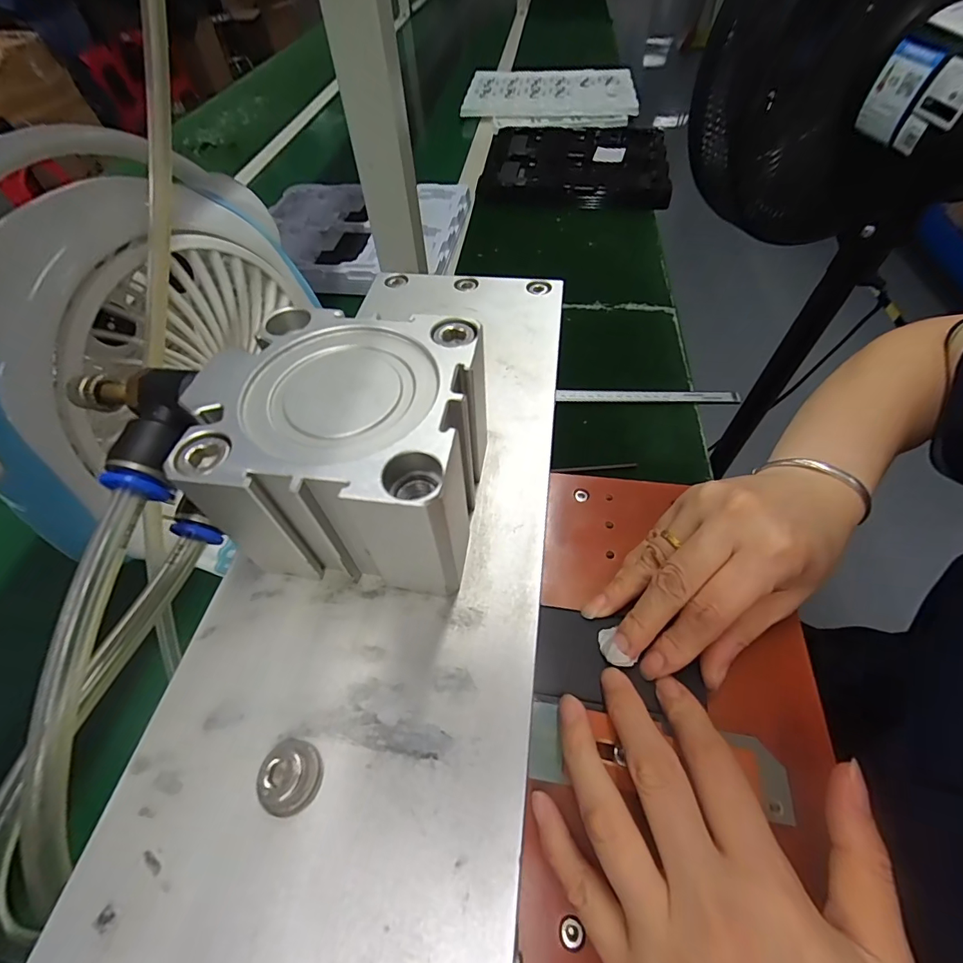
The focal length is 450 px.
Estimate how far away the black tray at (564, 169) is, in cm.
84.1
